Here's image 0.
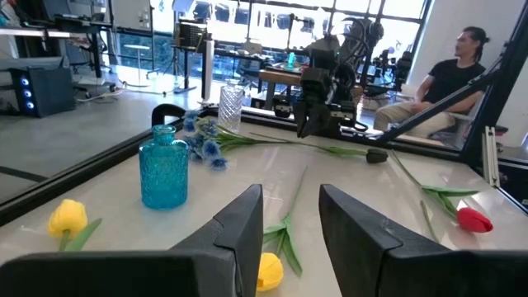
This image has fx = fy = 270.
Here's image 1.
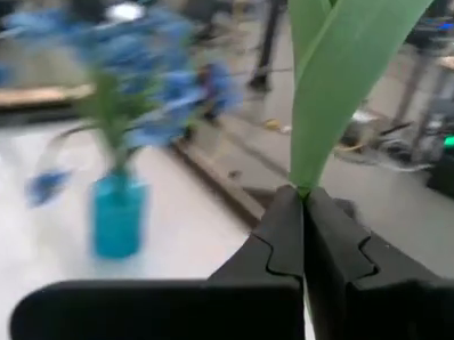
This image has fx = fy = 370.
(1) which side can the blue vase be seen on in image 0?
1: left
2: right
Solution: 1
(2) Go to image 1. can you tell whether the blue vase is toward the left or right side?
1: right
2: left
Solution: 2
